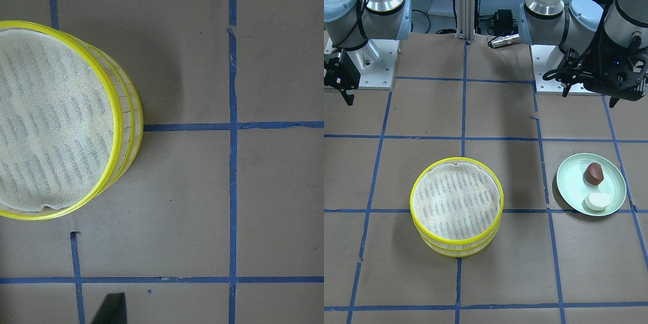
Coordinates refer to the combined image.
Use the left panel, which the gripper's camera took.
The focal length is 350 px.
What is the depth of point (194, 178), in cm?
51.1
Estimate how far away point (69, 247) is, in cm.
53.8
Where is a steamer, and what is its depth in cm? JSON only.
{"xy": [36, 119], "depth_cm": 41.2}
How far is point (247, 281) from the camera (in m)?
0.54
